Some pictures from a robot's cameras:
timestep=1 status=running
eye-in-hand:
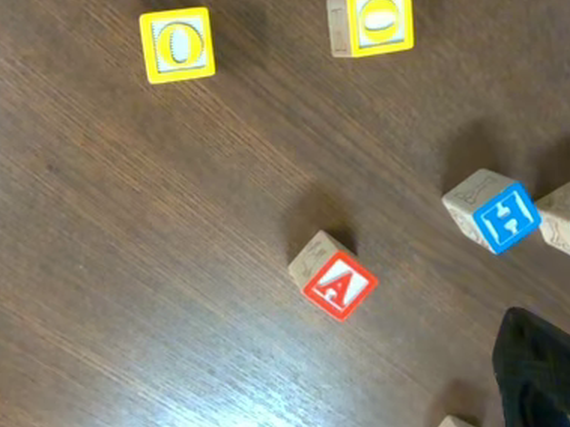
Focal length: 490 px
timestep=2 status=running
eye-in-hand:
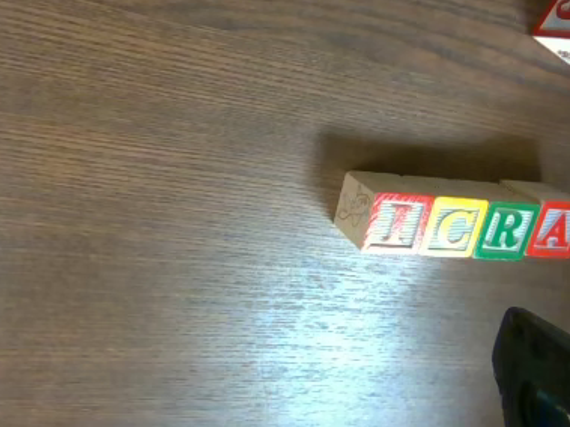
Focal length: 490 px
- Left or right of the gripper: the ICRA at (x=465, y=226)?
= right
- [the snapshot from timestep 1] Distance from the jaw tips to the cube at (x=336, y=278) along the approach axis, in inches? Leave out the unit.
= 5.2
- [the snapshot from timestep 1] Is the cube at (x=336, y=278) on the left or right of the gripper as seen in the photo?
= right
